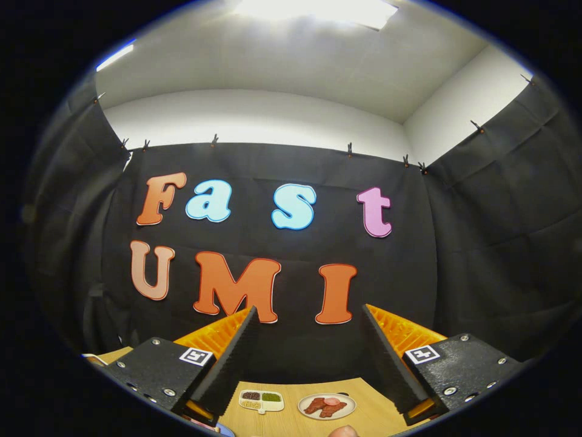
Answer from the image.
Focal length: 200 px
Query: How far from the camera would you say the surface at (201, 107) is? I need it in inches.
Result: Looks like 80.4 in.
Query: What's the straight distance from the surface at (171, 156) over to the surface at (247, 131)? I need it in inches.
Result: My estimate is 46.4 in.
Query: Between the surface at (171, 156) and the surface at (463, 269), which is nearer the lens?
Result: Closer: the surface at (463, 269)
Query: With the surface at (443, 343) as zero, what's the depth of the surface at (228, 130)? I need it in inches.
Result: That's about 75.0 in.
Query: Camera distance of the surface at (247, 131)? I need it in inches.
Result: That's 78.0 in.
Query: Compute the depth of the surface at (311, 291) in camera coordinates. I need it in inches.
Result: Looks like 28.2 in.
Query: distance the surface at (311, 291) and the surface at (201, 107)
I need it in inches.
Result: Close to 107.1 in.
